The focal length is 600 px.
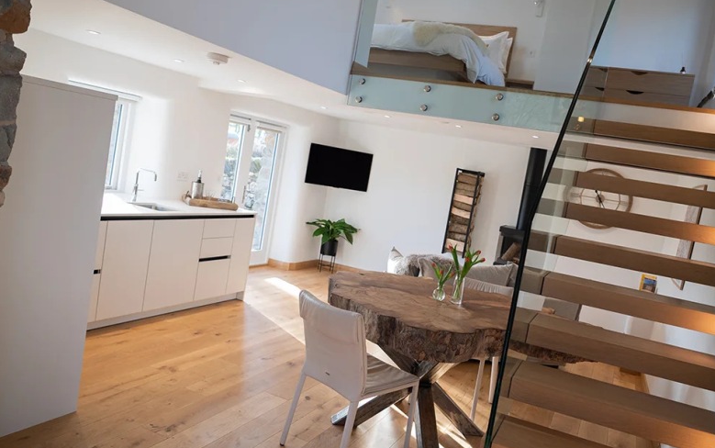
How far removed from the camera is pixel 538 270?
2.66 metres

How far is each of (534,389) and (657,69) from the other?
5.16m

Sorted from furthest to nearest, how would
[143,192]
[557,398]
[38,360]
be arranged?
[143,192] > [38,360] > [557,398]

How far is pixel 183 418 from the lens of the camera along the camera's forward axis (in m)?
3.38

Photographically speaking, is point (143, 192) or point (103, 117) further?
point (143, 192)

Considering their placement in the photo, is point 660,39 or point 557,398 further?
point 660,39

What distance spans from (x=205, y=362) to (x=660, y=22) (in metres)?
5.68

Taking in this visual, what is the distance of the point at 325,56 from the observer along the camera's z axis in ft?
15.7

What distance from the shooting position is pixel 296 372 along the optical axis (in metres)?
4.31

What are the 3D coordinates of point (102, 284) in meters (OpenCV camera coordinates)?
(-1.87, 0.44, 4.48)

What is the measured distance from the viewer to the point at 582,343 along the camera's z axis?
2.65m

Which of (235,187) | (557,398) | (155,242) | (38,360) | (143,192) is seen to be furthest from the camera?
(235,187)

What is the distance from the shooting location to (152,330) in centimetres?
480

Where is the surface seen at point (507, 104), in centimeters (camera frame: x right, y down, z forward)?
(124, -100, 500)

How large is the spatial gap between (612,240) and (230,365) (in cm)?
489

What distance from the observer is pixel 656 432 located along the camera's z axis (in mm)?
2349

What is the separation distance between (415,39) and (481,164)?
294 centimetres

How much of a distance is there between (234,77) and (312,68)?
807mm

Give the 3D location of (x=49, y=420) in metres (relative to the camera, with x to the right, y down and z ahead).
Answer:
(-1.57, 1.00, 3.11)

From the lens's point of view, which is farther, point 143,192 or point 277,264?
point 277,264

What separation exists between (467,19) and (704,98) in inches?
128

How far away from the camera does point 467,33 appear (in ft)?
18.2

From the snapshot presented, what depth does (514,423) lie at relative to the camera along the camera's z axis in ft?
8.41
